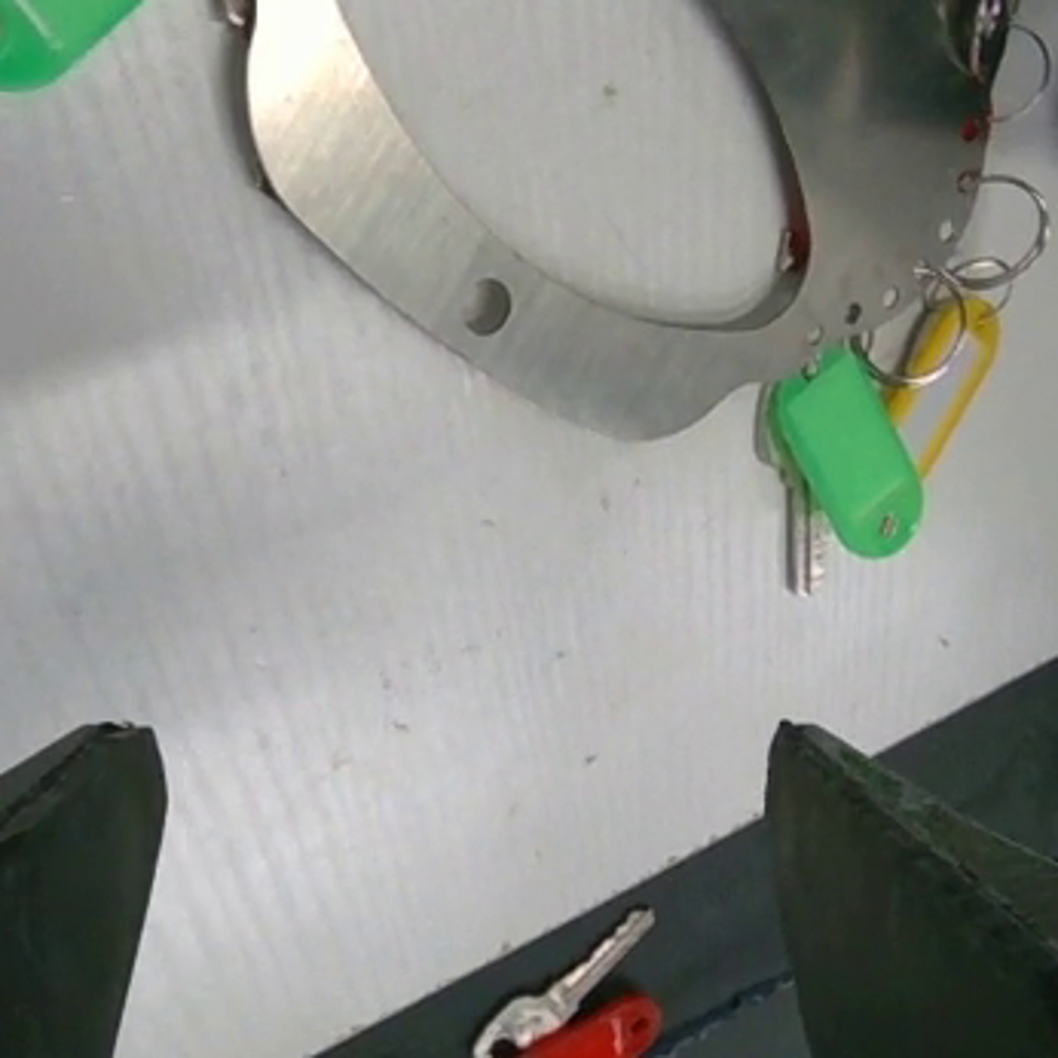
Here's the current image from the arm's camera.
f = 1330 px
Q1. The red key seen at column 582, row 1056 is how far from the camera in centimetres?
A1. 31.9 cm

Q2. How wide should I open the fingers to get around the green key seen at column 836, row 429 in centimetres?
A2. 2.3 cm

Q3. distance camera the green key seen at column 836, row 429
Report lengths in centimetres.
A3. 27.1 cm

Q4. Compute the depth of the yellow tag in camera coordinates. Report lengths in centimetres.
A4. 29.0 cm

